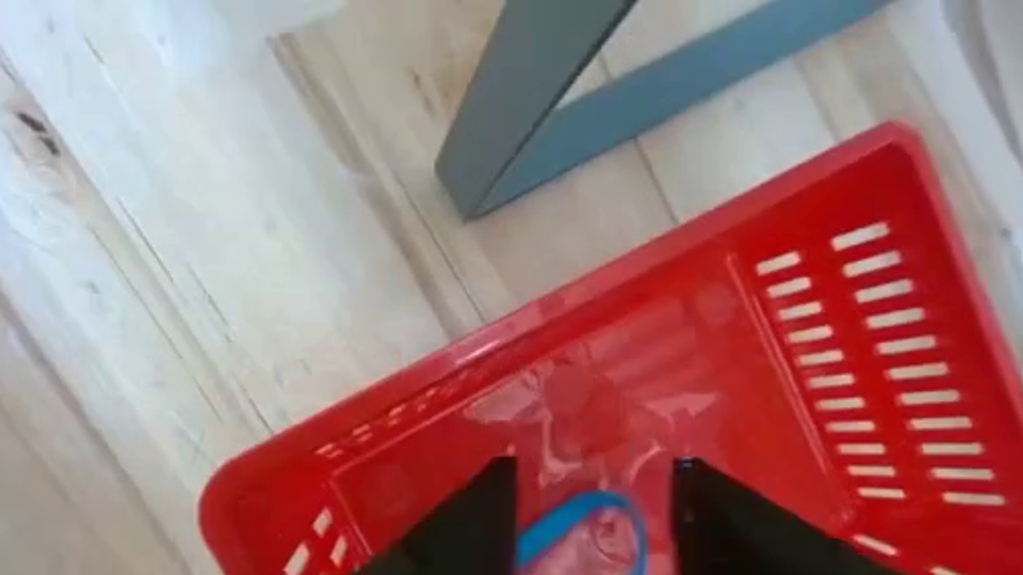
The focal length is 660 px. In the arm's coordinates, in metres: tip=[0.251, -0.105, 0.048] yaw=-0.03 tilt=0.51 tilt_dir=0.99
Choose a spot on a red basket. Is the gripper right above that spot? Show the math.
Red basket: pixel (697, 441)
Where the gripper would land: (506, 458)
Gap right in the picture ≈ 0.054 m
Gap up in the picture ≈ 0.004 m
Picture right, in the arm's axes = (cos(yaw), sin(yaw)) = (cos(-0.03), sin(-0.03)) = (1.000, -0.030)
Picture up, in the arm's axes = (-sin(yaw), cos(yaw)) = (0.030, 1.000)
Move = gap right × picture right + gap up × picture up = 0.054 × (1.000, -0.030) + 0.004 × (0.030, 1.000) = (0.054, 0.002) m
New position = tip + move = (0.251, -0.105) + (0.054, 0.002) = (0.305, -0.103) m
Length of the move = √(0.054² + 0.002²) = 0.054 m
Lined up (within 0.02 m)? 0.054 ≥ 0.02, so no
